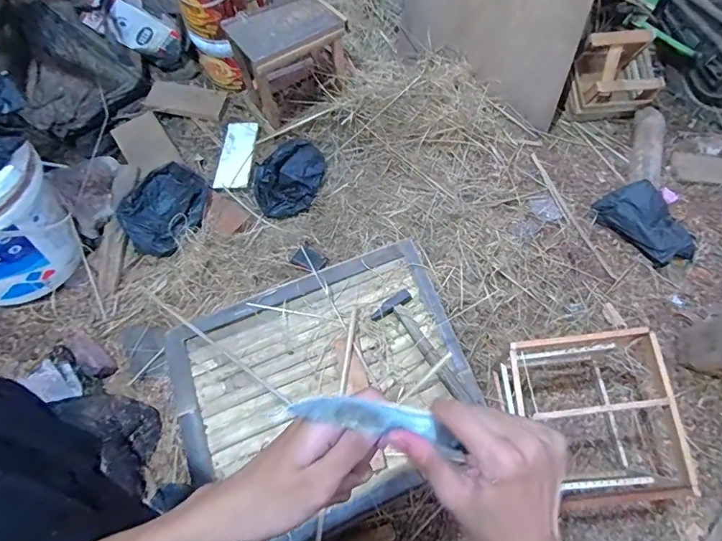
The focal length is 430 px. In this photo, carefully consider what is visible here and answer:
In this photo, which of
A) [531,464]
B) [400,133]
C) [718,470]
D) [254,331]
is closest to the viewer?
[531,464]

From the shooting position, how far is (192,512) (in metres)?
0.304

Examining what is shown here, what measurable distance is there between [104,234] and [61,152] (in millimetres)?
367

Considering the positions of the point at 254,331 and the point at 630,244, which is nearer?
the point at 254,331

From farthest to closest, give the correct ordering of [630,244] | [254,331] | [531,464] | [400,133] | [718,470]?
1. [400,133]
2. [630,244]
3. [718,470]
4. [254,331]
5. [531,464]

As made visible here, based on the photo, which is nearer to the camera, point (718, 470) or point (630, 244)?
point (718, 470)

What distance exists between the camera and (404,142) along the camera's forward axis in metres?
1.191

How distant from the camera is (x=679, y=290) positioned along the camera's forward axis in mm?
955

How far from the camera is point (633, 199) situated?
1.000m

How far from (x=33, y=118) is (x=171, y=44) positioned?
427 mm

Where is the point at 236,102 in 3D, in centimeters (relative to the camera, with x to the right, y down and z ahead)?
(-37.4, -52.0, 132.7)

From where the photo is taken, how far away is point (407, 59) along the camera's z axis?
1226 millimetres

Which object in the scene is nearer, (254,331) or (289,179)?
(254,331)

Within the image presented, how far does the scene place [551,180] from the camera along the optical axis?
1157mm

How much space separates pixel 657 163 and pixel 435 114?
601 millimetres

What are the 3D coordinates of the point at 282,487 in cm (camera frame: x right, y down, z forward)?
(-4.8, 13.7, 29.0)

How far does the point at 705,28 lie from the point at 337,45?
1.041 meters

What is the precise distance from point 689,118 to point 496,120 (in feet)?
1.961

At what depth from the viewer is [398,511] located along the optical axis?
33.71 inches

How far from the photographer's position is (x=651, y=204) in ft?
3.234

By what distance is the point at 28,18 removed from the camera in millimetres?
1231

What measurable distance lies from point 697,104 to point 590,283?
773 millimetres

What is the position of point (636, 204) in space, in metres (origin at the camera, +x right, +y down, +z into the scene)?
(0.683, -0.165, 0.995)
